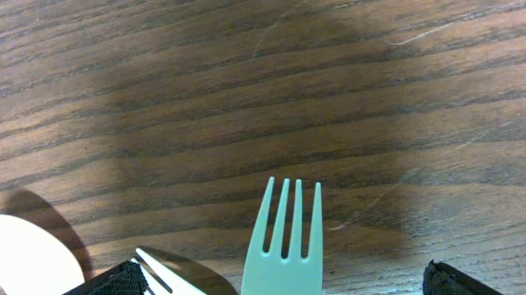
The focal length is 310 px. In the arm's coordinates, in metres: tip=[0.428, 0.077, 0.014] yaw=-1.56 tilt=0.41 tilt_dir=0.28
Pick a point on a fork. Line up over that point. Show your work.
Fork: at (281, 290)
Going straight down, the gripper lands at: (283, 261)
Error right in the picture ≈ 0.000 m
Error up in the picture ≈ -0.009 m
Picture right, in the arm's axes = (cos(yaw), sin(yaw)) = (cos(-1.56), sin(-1.56)) = (0.011, -1.000)
Picture up, in the arm's axes = (-sin(yaw), cos(yaw)) = (1.000, 0.011)
Move = error right × picture right + error up × picture up = 0.000 × (0.011, -1.000) + (-0.009) × (1.000, 0.011) = (-0.009, 0.000) m
New position = tip + move = (0.428, 0.077) + (-0.009, 0.000) = (0.419, 0.077) m
Distance to move = √((-0.009)² + 0.000²) = 0.009 m
Lined up before the move (within 0.02 m)? 0.009 < 0.02, so yes
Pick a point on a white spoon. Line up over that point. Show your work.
White spoon: at (32, 264)
Going straight down, the gripper lands at: (283, 261)
Error right in the picture ≈ -0.103 m
Error up in the picture ≈ -0.007 m
Picture right, in the arm's axes = (cos(yaw), sin(yaw)) = (cos(-1.56), sin(-1.56)) = (0.011, -1.000)
Picture up, in the arm's axes = (-sin(yaw), cos(yaw)) = (1.000, 0.011)
Move = error right × picture right + error up × picture up = -0.103 × (0.011, -1.000) + (-0.007) × (1.000, 0.011) = (-0.008, 0.103) m
New position = tip + move = (0.428, 0.077) + (-0.008, 0.103) = (0.420, 0.180) m
Distance to move = √((-0.008)² + 0.103²) = 0.103 m
Lined up before the move (within 0.02 m)? 0.103 ≥ 0.02, so no
